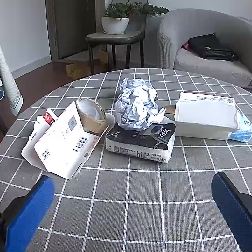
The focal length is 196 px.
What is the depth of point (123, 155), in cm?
22.5
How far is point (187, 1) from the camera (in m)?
1.379
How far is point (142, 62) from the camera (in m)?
1.769
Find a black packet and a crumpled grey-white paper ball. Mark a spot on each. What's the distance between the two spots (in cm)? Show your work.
Black packet: pixel (142, 142), depth ≈ 20.9 cm
Crumpled grey-white paper ball: pixel (137, 107), depth ≈ 21.3 cm
Difference in the image plane ≈ 3.9 cm
Depth difference = 21.3 - 20.9 = 0.4 cm
Total distance = √(difference in the image plane² + depth difference²) = √(3.9² + 0.4²) = 3.9 cm
